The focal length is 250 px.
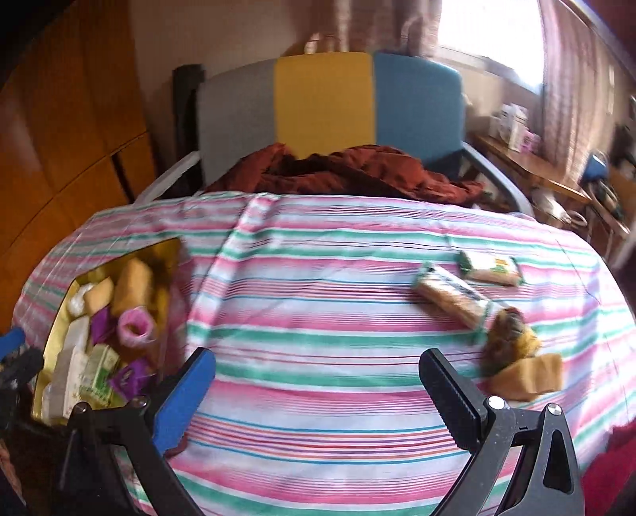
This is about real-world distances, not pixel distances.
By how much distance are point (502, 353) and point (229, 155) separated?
1102 mm

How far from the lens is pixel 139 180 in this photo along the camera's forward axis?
1.026 meters

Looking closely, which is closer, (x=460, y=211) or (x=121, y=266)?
(x=121, y=266)

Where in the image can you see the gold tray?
(60,318)

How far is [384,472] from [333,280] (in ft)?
0.748

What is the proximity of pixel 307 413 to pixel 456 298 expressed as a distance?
0.684ft

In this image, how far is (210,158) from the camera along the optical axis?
92.7 centimetres

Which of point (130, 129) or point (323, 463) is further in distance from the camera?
point (130, 129)

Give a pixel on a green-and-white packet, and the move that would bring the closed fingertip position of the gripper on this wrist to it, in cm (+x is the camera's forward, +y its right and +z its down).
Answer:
[491, 268], offset (15.4, 24.8, -5.1)

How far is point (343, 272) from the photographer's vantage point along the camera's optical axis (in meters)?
0.318

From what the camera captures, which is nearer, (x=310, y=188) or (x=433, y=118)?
(x=310, y=188)

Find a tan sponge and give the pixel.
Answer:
(529, 377)

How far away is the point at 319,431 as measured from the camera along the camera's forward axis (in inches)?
7.27

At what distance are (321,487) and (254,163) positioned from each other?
653mm

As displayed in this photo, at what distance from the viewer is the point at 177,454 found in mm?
161

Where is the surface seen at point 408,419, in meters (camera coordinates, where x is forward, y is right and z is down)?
(0.186, 0.085, 0.129)

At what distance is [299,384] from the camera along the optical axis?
218 mm

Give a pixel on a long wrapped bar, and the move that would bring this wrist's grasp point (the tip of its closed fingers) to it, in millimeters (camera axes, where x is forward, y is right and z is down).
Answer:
(453, 296), offset (129, 162, -15)

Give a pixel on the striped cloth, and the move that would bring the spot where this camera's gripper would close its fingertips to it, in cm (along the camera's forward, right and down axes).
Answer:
[318,318], offset (14.2, 0.1, 0.8)

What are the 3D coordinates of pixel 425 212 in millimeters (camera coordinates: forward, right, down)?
(408, 200, -121)

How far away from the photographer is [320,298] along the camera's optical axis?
0.954 feet

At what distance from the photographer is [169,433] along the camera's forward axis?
61mm
